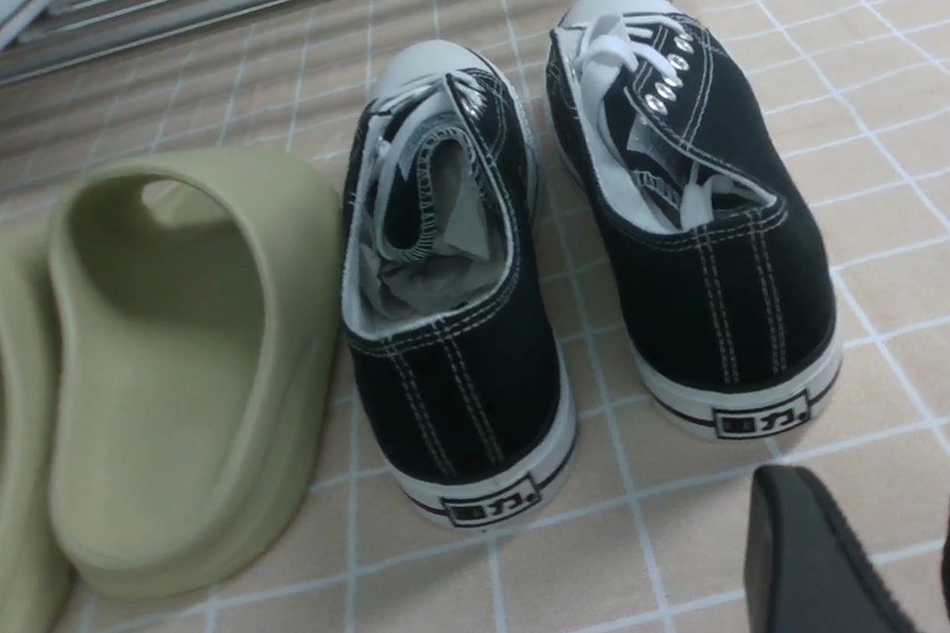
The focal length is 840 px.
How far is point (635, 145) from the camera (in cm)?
28.1
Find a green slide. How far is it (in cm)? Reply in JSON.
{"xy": [199, 232], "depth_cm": 42.8}
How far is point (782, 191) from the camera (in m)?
0.255
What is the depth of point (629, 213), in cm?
26.1
